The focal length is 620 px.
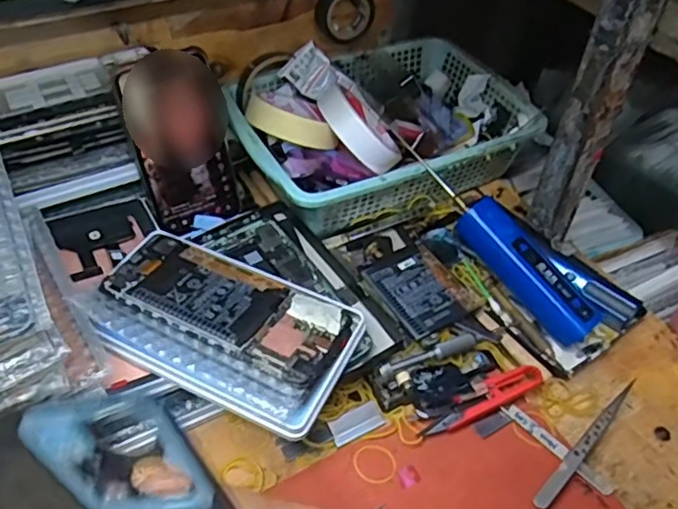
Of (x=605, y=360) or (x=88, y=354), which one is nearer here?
(x=88, y=354)

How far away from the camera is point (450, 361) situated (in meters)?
0.469

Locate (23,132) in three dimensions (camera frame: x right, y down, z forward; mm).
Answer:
(-230, -89, 454)

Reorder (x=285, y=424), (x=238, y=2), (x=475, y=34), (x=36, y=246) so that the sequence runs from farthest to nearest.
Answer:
(x=475, y=34) → (x=238, y=2) → (x=36, y=246) → (x=285, y=424)

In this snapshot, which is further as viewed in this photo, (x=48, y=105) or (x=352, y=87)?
(x=352, y=87)

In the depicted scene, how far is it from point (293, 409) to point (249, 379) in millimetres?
33

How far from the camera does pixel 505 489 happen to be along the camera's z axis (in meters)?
0.406

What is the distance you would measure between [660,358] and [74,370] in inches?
16.55

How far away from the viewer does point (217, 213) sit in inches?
21.14

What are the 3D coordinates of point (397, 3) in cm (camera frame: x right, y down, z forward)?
(5.9, -25.2, 62.8)

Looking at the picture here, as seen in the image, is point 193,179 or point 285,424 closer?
point 285,424

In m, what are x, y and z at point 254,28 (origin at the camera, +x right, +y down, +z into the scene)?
(-0.077, -0.207, 0.572)

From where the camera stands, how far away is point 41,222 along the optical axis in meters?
0.451

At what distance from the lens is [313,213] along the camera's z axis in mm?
532

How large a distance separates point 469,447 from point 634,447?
11.8cm

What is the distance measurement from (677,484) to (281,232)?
330 mm

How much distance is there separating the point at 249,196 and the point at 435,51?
0.264 m

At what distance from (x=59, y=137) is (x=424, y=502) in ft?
1.209

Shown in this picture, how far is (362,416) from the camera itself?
1.441ft

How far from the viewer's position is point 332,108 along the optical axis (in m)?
0.535

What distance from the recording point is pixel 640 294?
0.645 metres

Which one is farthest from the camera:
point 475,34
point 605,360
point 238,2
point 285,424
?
point 475,34

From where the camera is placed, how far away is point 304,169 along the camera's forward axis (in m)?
0.544
